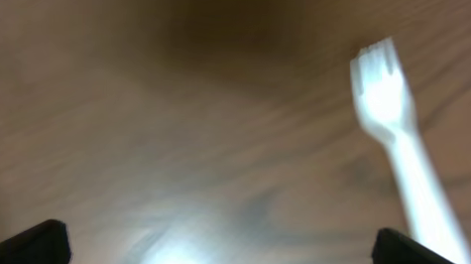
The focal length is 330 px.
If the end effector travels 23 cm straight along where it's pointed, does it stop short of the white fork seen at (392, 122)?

No.

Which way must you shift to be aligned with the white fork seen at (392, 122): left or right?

My answer: right.

